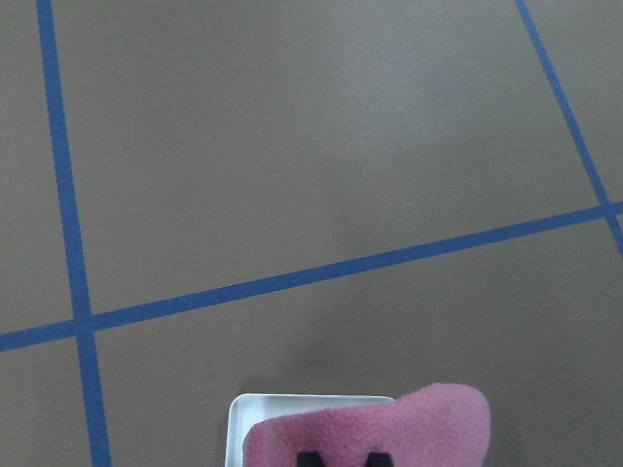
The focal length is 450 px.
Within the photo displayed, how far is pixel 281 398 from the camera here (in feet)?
0.920

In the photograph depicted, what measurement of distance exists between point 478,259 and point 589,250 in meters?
0.098

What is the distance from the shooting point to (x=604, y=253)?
0.359 m

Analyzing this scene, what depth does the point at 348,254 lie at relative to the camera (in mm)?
318

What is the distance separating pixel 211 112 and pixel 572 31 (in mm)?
346

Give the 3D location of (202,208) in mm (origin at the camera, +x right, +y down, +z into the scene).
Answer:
(-74, -19, 308)

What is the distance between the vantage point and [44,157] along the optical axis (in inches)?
11.69

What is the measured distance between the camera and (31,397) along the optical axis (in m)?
0.258

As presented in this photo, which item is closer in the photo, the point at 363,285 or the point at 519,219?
the point at 363,285

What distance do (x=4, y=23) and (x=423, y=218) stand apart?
33.2 centimetres

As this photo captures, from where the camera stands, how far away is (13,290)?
0.271 metres

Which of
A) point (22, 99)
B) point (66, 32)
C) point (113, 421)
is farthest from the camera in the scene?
point (66, 32)

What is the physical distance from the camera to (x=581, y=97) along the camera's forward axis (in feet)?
1.314

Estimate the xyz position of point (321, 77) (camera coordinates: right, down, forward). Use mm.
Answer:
(8, -125, 355)

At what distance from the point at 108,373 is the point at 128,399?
0.064 feet

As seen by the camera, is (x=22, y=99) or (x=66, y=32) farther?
(x=66, y=32)

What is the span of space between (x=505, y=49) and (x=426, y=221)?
0.187m

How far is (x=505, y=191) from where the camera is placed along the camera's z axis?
14.10 inches

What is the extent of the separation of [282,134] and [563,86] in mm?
259

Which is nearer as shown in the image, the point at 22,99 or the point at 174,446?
the point at 174,446

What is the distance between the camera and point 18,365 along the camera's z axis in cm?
26.1

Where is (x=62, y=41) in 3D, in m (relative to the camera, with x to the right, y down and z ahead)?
(-0.178, -0.139, 0.322)

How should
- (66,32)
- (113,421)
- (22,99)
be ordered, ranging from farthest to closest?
1. (66,32)
2. (22,99)
3. (113,421)
